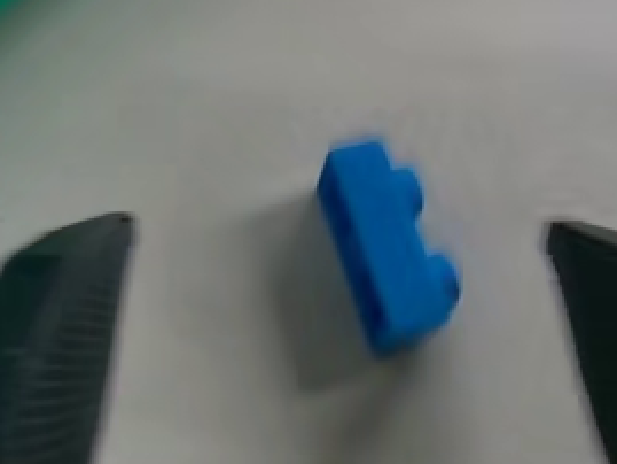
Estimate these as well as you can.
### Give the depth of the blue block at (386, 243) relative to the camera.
~11.4 cm

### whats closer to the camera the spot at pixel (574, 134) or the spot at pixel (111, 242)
The spot at pixel (111, 242)

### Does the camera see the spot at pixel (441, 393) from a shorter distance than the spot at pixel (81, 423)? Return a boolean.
False

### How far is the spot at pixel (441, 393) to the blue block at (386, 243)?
~2.5 cm

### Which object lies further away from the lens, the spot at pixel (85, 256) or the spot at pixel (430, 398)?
The spot at pixel (430, 398)

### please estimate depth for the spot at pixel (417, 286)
~11.1 cm

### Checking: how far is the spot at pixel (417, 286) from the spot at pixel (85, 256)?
~5.2 cm

